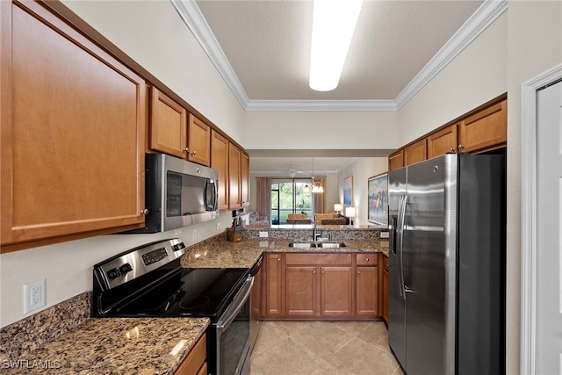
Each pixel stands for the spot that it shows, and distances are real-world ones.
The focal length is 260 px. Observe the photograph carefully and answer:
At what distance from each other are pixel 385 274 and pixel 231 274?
5.87 ft

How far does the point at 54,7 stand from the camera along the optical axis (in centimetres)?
83

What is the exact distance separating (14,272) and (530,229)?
2.13 m

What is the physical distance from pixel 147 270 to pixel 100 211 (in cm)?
75

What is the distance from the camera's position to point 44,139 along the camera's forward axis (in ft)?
2.57

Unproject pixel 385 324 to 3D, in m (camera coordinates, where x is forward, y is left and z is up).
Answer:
(2.94, -1.16, -1.53)

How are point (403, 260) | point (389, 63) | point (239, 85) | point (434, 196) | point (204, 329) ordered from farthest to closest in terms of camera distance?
point (239, 85) → point (389, 63) → point (403, 260) → point (434, 196) → point (204, 329)

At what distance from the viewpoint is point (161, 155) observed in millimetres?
1272

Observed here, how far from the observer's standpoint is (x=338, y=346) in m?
2.59

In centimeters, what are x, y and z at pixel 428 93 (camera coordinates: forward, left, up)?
(256, -143, 92)

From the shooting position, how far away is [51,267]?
108cm

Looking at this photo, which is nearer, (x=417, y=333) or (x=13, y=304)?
(x=13, y=304)

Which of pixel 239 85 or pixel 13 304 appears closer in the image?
pixel 13 304

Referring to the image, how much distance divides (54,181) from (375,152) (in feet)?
11.3

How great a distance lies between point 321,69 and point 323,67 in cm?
4

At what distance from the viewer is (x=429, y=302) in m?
1.71

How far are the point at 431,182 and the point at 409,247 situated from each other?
0.54 metres

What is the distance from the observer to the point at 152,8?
1.35 m

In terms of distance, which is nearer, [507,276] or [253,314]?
[507,276]

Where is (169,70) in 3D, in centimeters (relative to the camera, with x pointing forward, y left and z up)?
(151, 64, 67)

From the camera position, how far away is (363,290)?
3057 mm

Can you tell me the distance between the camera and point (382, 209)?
16.6 ft

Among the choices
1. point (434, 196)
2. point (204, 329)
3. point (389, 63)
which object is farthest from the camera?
point (389, 63)
